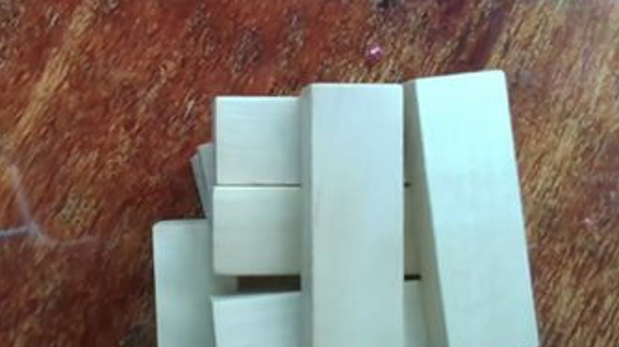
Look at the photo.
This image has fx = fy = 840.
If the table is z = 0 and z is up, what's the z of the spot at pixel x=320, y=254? about 100 millimetres
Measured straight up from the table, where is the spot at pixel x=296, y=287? about 84 millimetres
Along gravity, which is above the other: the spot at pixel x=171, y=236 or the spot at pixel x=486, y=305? the spot at pixel x=486, y=305
